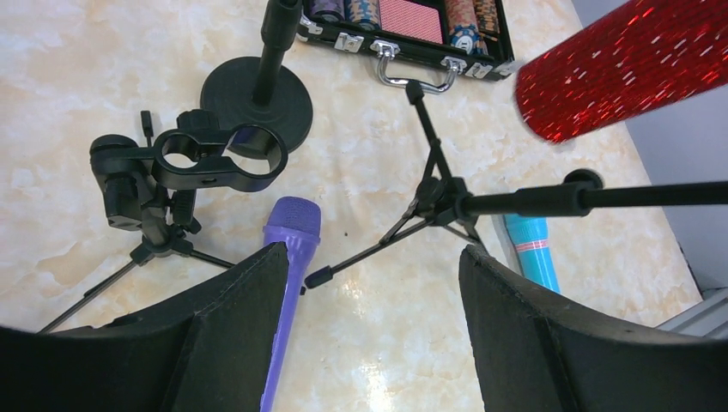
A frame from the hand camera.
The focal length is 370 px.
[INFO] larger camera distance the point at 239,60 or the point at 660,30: The point at 239,60.
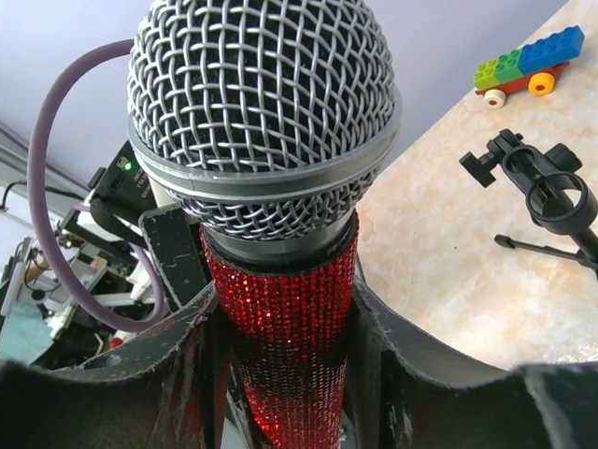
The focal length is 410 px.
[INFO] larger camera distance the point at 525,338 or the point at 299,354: The point at 525,338.
